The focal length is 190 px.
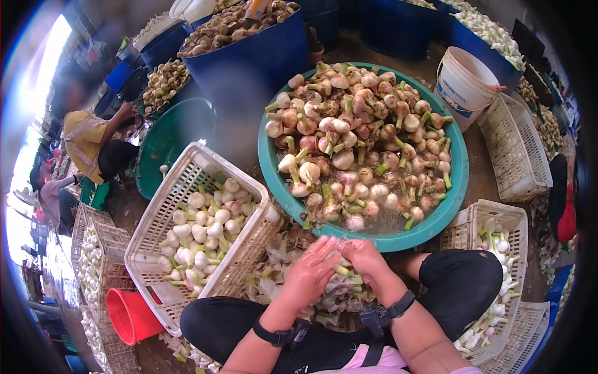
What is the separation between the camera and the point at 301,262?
0.324 metres

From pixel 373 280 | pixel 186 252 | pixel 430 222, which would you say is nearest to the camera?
pixel 373 280

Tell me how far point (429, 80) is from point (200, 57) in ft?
4.266

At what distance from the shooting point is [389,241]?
1.449ft

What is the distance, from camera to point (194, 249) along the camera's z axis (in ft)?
1.904

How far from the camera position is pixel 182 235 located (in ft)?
1.872

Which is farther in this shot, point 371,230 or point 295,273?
point 371,230

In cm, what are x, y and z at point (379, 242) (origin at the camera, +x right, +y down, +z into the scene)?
(21.5, 13.7, 44.5)

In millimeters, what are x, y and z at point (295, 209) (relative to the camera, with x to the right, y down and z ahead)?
(0, 52, 508)

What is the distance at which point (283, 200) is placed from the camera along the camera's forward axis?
525 mm

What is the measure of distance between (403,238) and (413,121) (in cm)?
37.7

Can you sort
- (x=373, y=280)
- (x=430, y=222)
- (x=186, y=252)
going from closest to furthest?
(x=373, y=280), (x=430, y=222), (x=186, y=252)

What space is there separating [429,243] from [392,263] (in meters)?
0.201

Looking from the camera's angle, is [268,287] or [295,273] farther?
[268,287]

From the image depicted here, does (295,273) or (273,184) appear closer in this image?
(295,273)

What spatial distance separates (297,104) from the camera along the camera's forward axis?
0.584 m

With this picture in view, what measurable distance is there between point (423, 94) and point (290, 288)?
2.720 ft

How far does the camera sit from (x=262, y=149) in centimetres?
58.4

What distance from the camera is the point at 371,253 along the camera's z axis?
320 millimetres

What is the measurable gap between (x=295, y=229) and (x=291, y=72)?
1.914ft

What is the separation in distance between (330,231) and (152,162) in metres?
0.991

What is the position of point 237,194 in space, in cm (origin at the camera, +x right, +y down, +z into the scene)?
(-22.0, 1.9, 70.5)

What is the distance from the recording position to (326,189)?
549 mm
